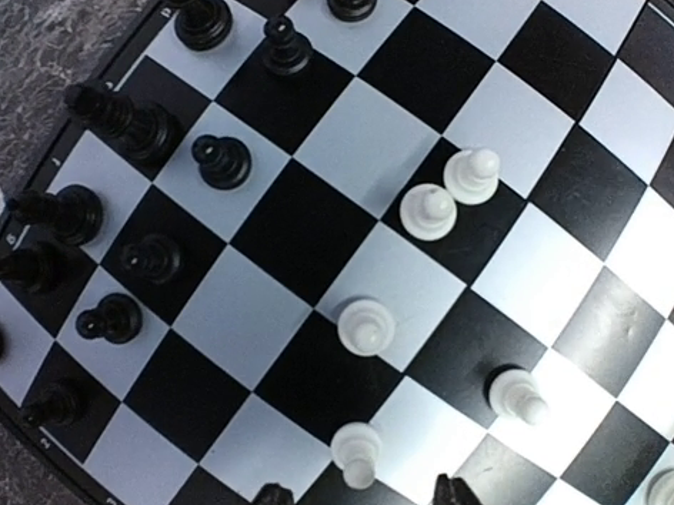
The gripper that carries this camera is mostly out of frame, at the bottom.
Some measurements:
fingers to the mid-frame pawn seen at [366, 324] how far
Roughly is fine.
About 5 centimeters straight-line.
